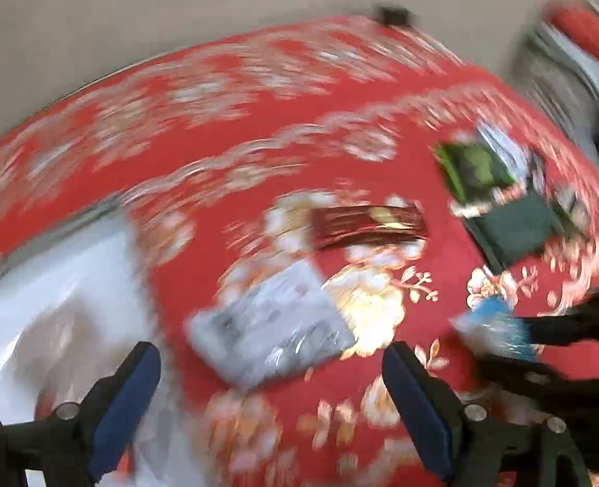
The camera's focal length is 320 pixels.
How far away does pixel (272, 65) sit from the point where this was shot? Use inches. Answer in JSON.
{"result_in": 14.6}
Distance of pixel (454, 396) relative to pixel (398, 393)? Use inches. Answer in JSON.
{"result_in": 0.9}
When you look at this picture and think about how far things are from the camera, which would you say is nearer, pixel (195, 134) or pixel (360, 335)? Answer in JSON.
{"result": "pixel (360, 335)"}
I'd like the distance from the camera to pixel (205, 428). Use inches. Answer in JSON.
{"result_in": 5.9}
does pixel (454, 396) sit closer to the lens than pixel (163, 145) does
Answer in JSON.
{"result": true}
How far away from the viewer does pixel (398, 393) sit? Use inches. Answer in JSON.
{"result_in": 3.7}
